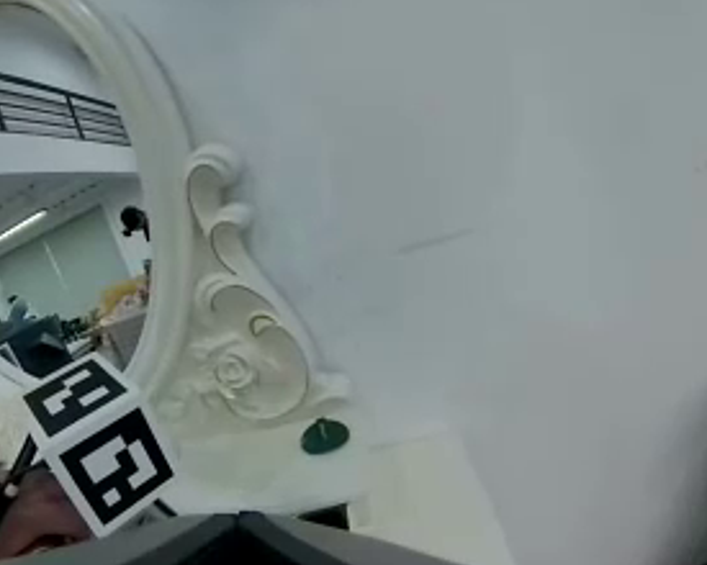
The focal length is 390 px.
Q: Is pixel x=456, y=294 more in the foreground than pixel x=350, y=491?
A: no
Q: What's the as-the-crow-flies distance from pixel x=374, y=265 to pixel x=554, y=196? Tell me briefly.
A: Straight line: 217mm.
Q: Pixel x=554, y=196 is how far from the camera? Tell me briefly.
A: Close to 438mm.
Q: Pixel x=374, y=265 is how far from the camera? Answer in a sentence.
A: Pixel x=374, y=265 sits about 444mm away.
Q: Who's farther from the camera here, pixel x=235, y=199 or pixel x=492, y=283? Answer in a sentence.
A: Pixel x=492, y=283 is more distant.
Q: I want to know how far pixel x=458, y=114 is from the camera. Answer in a sentence.
A: It's about 401mm away.
